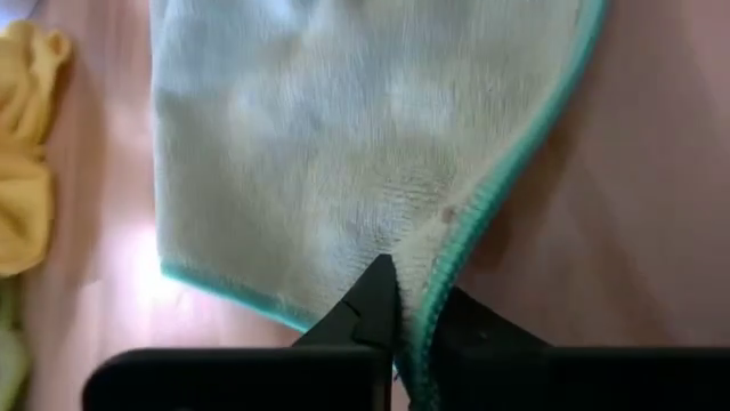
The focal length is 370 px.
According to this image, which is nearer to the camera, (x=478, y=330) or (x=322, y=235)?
(x=478, y=330)

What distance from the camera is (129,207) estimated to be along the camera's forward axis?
0.644ft

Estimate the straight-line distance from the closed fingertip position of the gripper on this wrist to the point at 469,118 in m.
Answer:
0.051

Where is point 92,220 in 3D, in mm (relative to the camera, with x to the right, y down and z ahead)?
(-159, 7, 212)

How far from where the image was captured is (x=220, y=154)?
16.0cm

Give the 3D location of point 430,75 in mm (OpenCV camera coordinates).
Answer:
(20, -43, 120)

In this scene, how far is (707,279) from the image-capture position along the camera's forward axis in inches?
3.17

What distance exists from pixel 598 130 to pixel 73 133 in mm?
302

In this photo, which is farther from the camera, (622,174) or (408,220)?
(408,220)

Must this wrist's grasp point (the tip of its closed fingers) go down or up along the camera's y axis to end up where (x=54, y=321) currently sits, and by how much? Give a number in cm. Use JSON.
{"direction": "down", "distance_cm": 4.6}

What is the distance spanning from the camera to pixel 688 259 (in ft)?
0.272

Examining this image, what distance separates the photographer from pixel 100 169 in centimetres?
21.9

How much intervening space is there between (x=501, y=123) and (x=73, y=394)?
0.238 metres

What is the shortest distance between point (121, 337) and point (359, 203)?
0.144 m

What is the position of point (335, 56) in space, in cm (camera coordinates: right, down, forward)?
(-1.2, -5.7, 13.9)

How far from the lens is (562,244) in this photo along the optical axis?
0.314 ft

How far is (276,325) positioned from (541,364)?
114mm

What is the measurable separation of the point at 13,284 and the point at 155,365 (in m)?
0.297

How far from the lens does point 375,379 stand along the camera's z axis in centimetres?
3.5

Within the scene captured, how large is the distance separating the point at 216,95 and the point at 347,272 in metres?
0.107

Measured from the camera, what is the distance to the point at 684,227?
0.084m

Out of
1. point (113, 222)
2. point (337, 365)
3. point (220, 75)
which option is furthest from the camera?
point (113, 222)

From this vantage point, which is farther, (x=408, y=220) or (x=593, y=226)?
(x=408, y=220)

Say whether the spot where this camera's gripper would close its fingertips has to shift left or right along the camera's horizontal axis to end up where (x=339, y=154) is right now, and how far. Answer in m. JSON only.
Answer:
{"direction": "left", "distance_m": 0.020}

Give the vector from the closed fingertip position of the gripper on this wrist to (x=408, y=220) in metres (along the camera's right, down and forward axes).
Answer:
(0.002, -0.015, 0.004)

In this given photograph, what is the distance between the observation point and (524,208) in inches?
4.01

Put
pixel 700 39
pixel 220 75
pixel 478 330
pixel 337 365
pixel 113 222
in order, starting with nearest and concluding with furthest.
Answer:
1. pixel 337 365
2. pixel 478 330
3. pixel 700 39
4. pixel 220 75
5. pixel 113 222
